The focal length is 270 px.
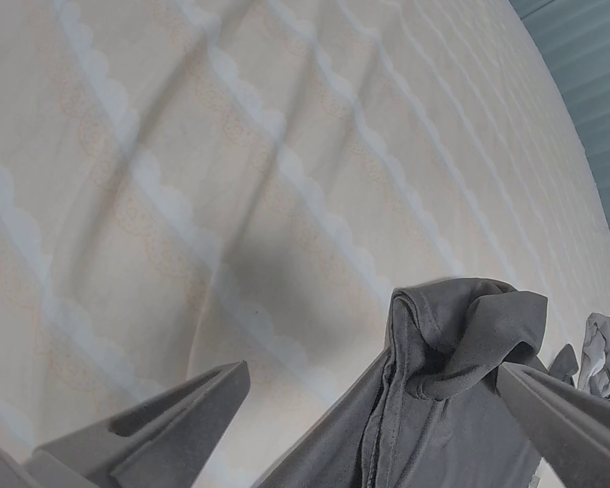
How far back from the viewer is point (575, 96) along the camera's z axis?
2.498 ft

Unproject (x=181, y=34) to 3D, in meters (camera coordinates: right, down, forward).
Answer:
(-0.086, -0.130, 0.144)

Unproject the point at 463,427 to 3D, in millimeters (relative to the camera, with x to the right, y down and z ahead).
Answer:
(139, 177, 197)

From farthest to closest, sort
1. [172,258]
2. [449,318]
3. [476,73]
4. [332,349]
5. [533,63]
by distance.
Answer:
1. [533,63]
2. [476,73]
3. [449,318]
4. [332,349]
5. [172,258]

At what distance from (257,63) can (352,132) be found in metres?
0.084

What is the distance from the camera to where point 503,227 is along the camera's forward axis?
26.9 centimetres

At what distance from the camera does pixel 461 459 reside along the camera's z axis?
7.54 inches

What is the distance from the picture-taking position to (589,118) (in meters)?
0.761

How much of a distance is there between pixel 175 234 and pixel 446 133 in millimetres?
260

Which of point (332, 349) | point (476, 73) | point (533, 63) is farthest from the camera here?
point (533, 63)

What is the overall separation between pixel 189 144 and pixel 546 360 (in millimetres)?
509

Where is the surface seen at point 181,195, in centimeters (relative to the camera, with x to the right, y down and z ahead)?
(-6.7, -2.5, 14.3)

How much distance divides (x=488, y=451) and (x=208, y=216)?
35.1 centimetres

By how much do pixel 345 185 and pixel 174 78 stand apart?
12.9 centimetres

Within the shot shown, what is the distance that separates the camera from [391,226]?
196 mm

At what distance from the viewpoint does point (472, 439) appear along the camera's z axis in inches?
7.90

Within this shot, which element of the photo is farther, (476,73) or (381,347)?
(476,73)

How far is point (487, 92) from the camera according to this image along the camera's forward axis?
30.6cm

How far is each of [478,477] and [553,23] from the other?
1.596 m

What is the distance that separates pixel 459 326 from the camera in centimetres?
19.4

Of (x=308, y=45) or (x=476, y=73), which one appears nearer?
(x=308, y=45)

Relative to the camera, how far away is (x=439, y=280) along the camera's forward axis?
210 mm
